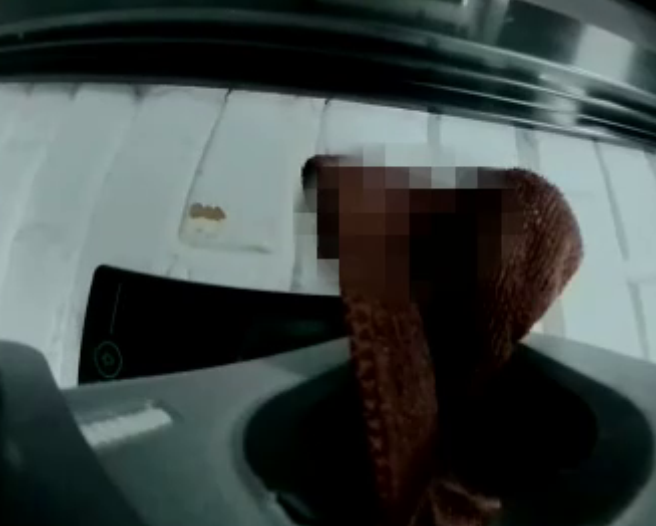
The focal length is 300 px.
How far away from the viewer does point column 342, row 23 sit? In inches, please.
5.3 in
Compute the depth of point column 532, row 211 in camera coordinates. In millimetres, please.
61 mm
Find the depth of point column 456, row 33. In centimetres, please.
12.5 cm
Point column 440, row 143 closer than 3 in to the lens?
No
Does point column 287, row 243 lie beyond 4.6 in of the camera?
Yes
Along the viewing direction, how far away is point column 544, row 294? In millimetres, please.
65 mm
